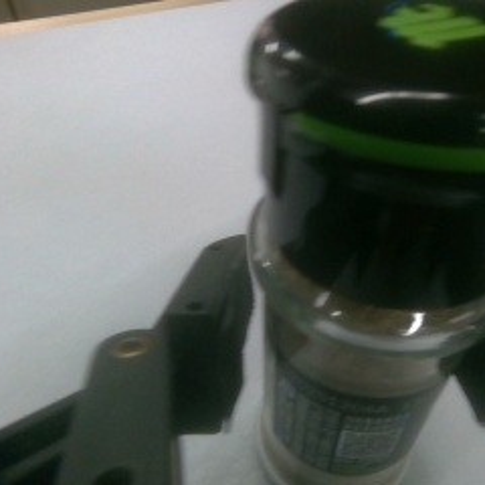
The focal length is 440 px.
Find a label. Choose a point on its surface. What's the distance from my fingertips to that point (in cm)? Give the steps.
Where the fingertips would meet: pixel (336, 271), depth ≈ 11.4 cm
Label: pixel (348, 433), depth ≈ 7.7 cm
Forward = object depth - fingertip depth = 7.7 - 11.4 = -3.7 cm
Right of the fingertips ≈ -0.1 cm
Down from the fingertips ≈ 2.6 cm
Total distance = √(forward² + right² + down²) = √((-3.7)² + (-0.1)² + 2.6²) = 4.5 cm
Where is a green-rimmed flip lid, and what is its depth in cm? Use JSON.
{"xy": [467, 85], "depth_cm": 4.5}
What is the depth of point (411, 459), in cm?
12.3
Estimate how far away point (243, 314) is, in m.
0.08
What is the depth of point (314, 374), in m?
0.07
